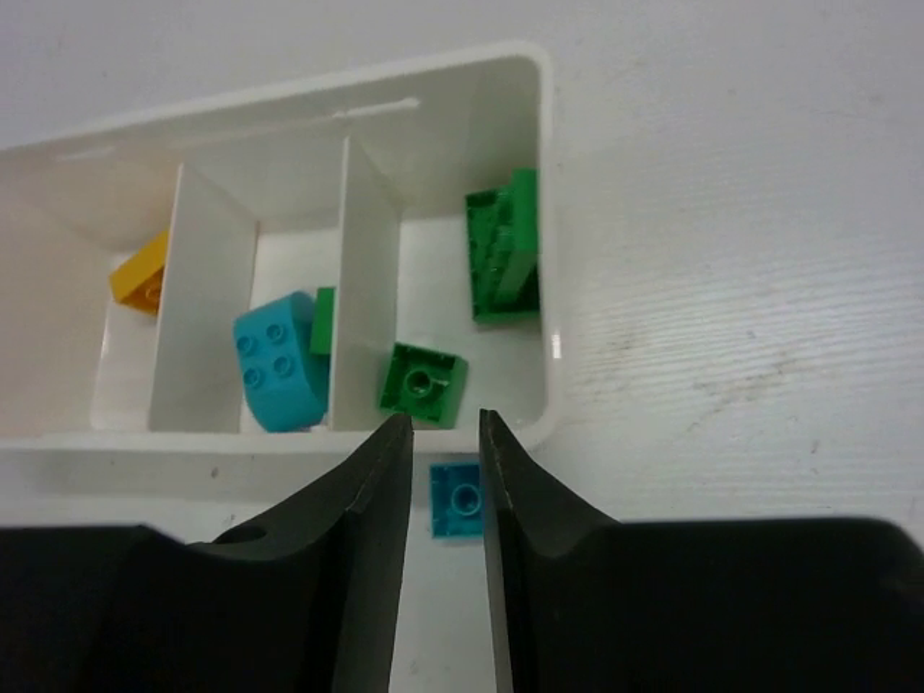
Query: From the camera's view, a person staring at the orange-yellow brick at (x=136, y=280) hears 'look at the small green brick at (x=322, y=299)'. Which way do they turn, right or left?
Result: right
Query: If someone pokes the left side of the small green brick at (x=322, y=299) from the camera's perspective, does it slide closer or farther with respect to the orange-yellow brick at (x=136, y=280)?
Result: farther
